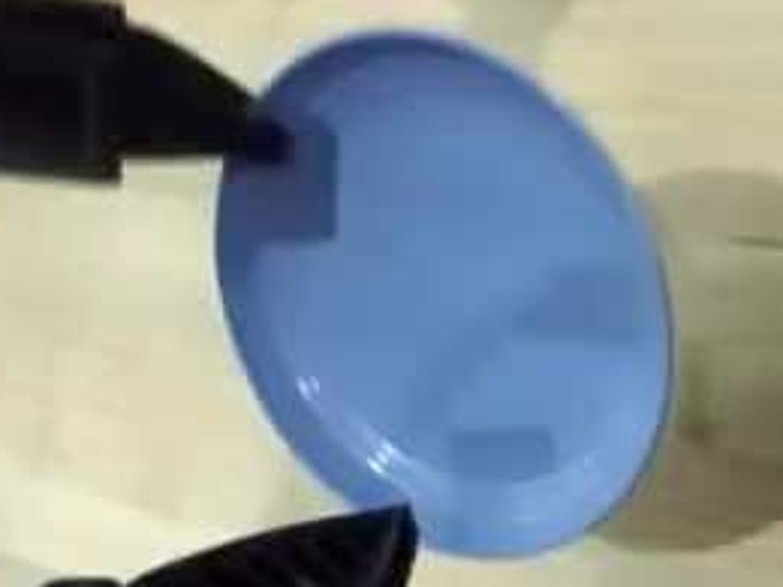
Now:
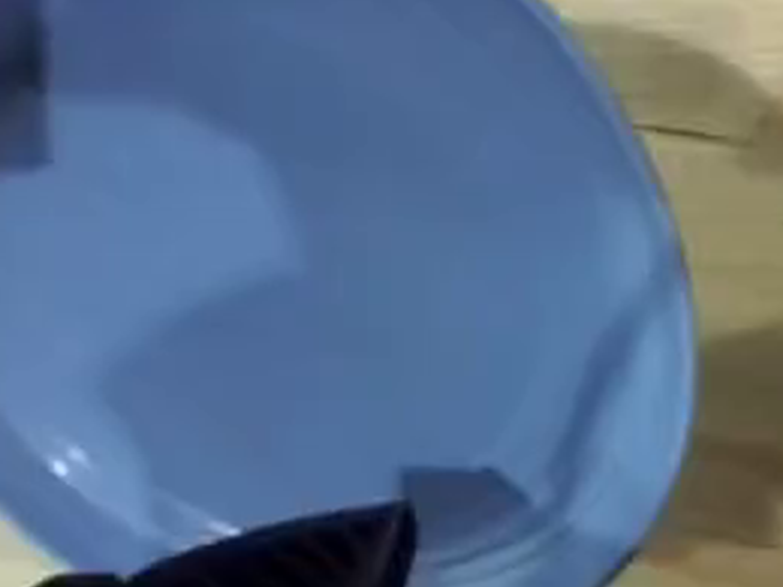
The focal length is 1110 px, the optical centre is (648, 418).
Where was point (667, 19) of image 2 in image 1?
[756, 166]
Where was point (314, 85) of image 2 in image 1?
[473, 180]
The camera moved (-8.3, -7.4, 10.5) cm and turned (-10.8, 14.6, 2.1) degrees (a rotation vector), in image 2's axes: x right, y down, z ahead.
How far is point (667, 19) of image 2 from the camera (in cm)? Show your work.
Match in image 1: (756, 166)
Lens distortion: small
Corrected for the turn = (756, 166) rotated by (10.8, -14.6, -2.1) degrees = (454, -70)
Parallax in x = 454 − 667 = -213 px
Pixels from centre = 454 − 648 = -194 px
Depth = (focal length × move right − pixels from centre × move ahead) / parallax = (1110 × (-8.3) − (-194) × 10.5) / (-213) = (-9213 − (-2037)) / (-213) = -7176 / (-213) = 33.7 cm
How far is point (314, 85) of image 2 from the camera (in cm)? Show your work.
Match in image 1: (473, 180)
Lens distortion: small
Corrected for the turn = (473, 180) rotated by (10.8, -14.6, -2.1) degrees = (126, -69)
Parallax in x = 126 − 314 = -188 px
Pixels from centre = 126 − 648 = -522 px
Depth = (focal length × move right − pixels from centre × move ahead) / parallax = (1110 × (-8.3) − (-522) × 10.5) / (-188) = (-9213 − (-5481)) / (-188) = -3732 / (-188) = 19.9 cm
